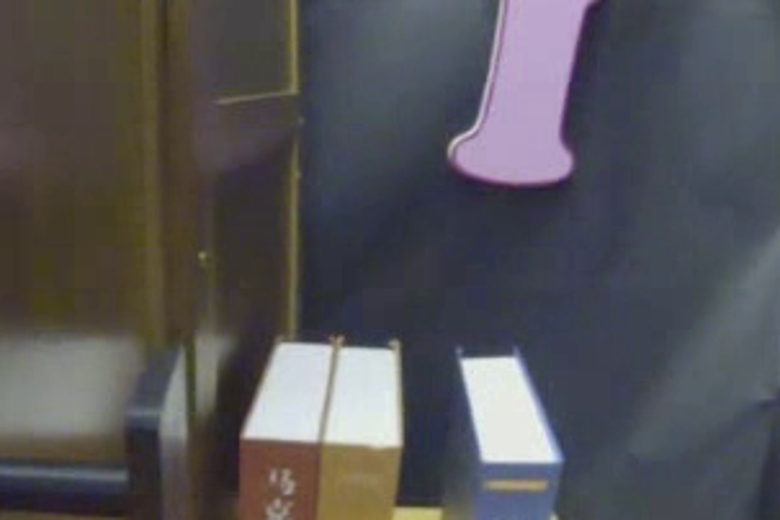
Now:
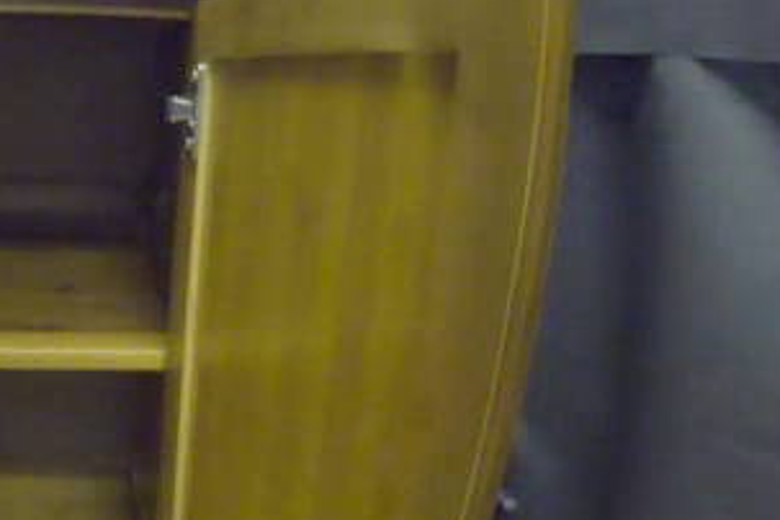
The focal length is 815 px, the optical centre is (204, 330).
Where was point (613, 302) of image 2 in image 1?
out of view
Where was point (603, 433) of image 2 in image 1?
out of view
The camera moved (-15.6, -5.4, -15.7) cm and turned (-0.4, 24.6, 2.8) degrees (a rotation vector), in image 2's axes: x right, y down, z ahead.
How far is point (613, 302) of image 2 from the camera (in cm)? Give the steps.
In image 1: out of view, so can't triangulate
Depth by eye ≈ 93.2 cm
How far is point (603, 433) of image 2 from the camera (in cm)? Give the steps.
In image 1: out of view, so can't triangulate
Depth by eye ≈ 94.8 cm
